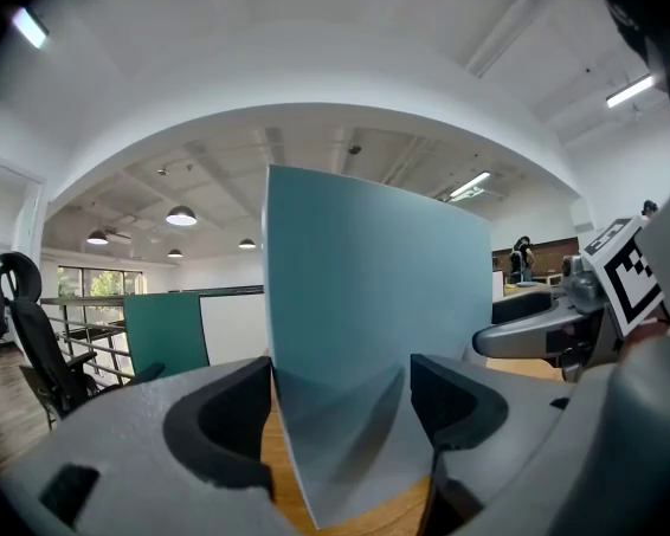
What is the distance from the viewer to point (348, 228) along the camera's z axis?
0.095m

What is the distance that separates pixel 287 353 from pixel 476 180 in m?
4.616

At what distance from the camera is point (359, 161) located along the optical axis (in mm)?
3614

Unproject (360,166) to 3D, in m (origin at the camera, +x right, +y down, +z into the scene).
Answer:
(0.579, -2.364, 3.783)

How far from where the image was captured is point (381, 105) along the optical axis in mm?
969

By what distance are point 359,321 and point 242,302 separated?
80.1 cm

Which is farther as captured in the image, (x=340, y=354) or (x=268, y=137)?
(x=268, y=137)

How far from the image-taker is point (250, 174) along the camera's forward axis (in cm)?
365.9

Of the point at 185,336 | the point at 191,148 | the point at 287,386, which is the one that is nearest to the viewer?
the point at 287,386

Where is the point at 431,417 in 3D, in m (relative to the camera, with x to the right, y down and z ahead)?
(0.044, 0.068, 0.061)

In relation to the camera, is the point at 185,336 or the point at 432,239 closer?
the point at 432,239

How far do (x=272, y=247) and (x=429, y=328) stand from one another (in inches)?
4.34

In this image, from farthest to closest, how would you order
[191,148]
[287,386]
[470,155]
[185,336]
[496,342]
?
[470,155], [191,148], [185,336], [496,342], [287,386]

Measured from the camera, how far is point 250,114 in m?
0.920

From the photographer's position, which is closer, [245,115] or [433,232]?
[433,232]

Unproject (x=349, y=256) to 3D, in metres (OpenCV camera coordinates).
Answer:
(0.008, -0.006, 0.094)

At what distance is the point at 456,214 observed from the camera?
0.126 metres

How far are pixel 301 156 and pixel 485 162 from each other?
158.45 inches

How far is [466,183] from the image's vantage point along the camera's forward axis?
3200 millimetres

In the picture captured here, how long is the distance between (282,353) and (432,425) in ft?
0.257

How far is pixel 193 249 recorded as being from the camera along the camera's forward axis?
5.336 meters

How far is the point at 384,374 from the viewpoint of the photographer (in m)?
0.095

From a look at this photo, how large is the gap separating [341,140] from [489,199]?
419.4cm
